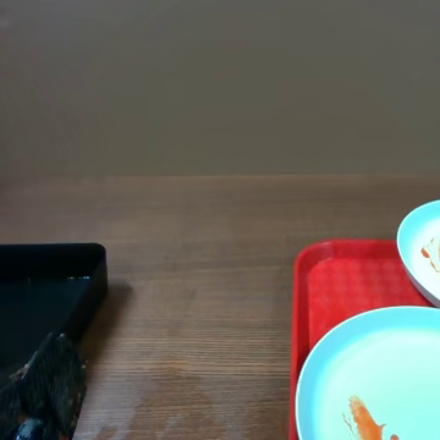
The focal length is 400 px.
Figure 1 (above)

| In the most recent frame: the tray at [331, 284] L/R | Right. |
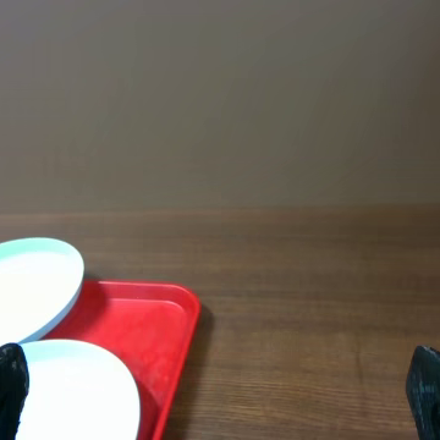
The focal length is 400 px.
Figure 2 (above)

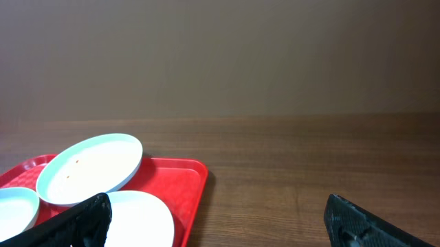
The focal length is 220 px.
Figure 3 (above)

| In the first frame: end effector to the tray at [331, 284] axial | 24cm. |
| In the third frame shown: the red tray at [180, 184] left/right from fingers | 7cm left. |
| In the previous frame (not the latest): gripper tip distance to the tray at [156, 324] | 31cm. |
